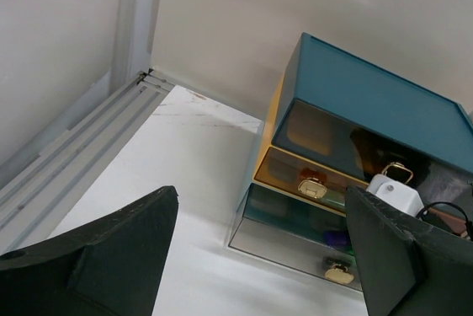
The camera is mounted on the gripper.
Q1. how far is the drawer box @ [281, 229] away from the gripper tips
Tell me briefly.
A1. 402 mm, roughly.

